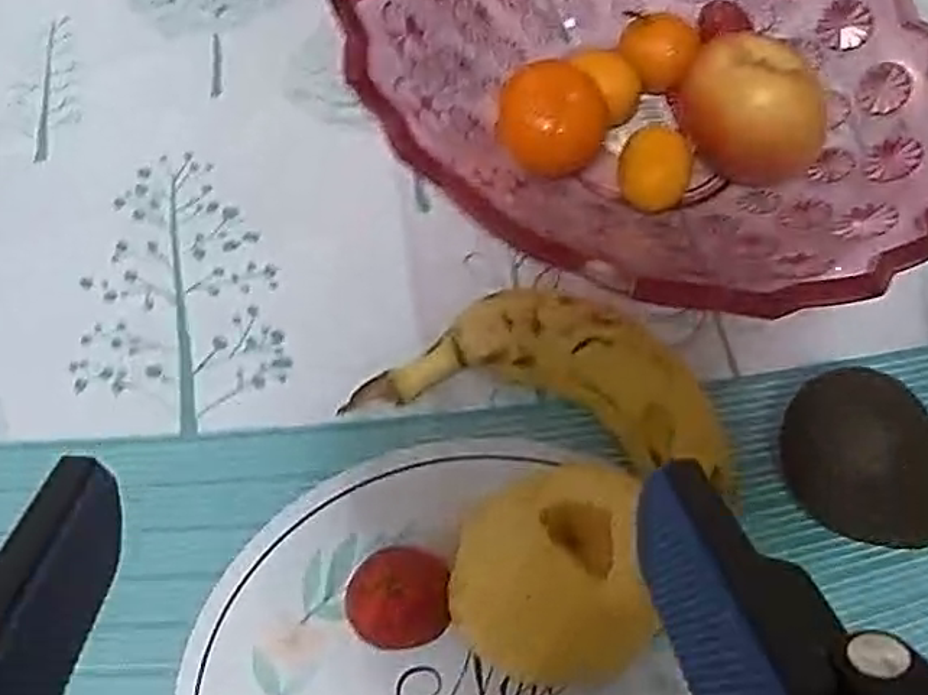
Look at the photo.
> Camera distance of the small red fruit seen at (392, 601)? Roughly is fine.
About 25 centimetres
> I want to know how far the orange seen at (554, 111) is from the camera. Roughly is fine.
About 34 centimetres
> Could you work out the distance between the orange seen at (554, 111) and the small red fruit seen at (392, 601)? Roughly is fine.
About 19 centimetres
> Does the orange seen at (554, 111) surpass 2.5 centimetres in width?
Yes
